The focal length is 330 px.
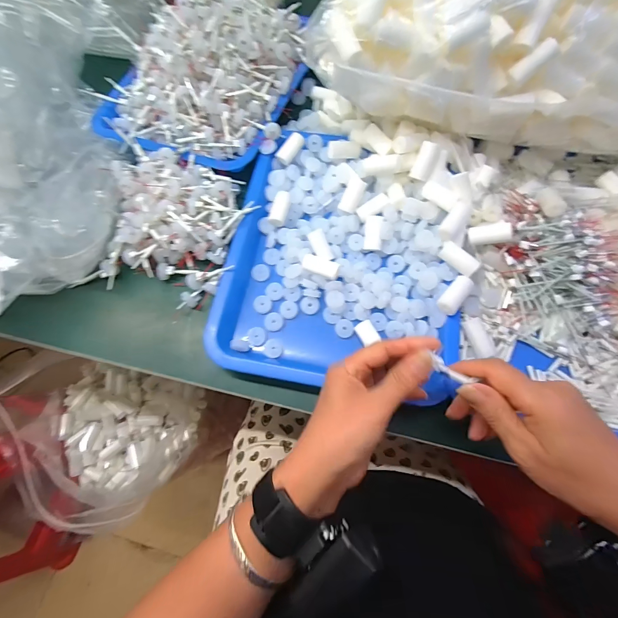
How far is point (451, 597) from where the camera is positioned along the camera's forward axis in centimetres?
39.3

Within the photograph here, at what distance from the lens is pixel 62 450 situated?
65.6cm

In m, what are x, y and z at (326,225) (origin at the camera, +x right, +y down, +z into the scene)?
(0.022, -0.105, 0.404)

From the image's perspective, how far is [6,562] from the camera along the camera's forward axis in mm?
770

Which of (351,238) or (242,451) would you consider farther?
(242,451)

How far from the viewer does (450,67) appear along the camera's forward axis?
1.018 ft

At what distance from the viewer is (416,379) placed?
245 millimetres

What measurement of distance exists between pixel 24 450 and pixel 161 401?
0.228 m

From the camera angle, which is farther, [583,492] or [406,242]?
[406,242]

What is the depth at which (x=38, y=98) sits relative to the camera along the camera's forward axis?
0.403m

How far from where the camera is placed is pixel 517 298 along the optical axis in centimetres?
35.8

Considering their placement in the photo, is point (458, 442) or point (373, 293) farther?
point (373, 293)

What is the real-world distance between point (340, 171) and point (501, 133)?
0.201 meters

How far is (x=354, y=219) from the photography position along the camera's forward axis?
0.404 metres

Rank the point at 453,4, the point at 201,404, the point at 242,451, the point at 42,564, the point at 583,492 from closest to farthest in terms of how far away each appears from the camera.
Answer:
the point at 583,492, the point at 453,4, the point at 242,451, the point at 201,404, the point at 42,564

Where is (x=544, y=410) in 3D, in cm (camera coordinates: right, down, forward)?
(15.7, 6.7, 22.4)

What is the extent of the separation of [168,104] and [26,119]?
0.581 feet

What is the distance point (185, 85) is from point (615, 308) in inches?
22.34

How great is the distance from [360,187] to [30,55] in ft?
1.599

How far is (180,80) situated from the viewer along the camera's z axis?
40.4 cm

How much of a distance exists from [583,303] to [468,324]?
0.126 meters

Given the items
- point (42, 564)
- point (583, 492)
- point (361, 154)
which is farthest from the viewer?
point (42, 564)

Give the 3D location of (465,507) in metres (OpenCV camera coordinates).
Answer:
(0.214, 0.270, 0.464)
